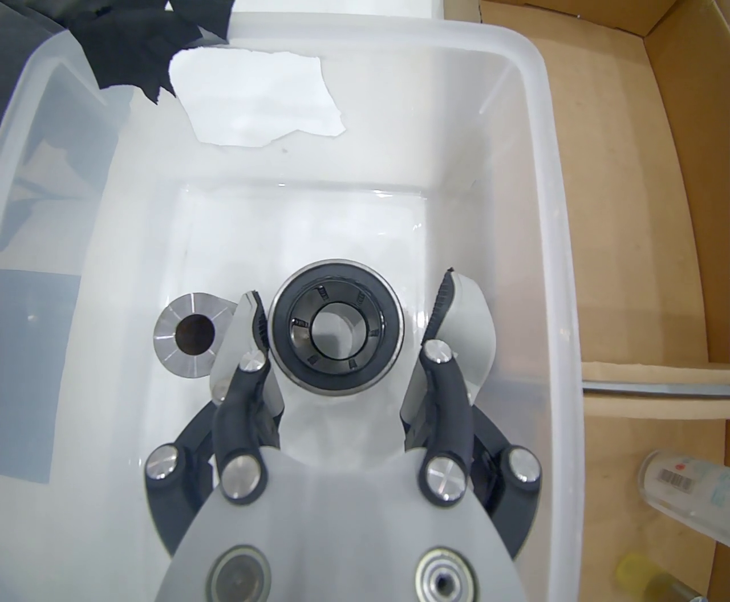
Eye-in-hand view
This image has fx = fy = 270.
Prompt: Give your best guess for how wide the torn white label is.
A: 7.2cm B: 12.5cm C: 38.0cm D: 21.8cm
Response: A: 7.2cm

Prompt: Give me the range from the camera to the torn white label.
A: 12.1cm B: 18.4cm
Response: A: 12.1cm

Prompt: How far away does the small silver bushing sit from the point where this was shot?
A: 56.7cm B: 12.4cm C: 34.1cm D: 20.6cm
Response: B: 12.4cm

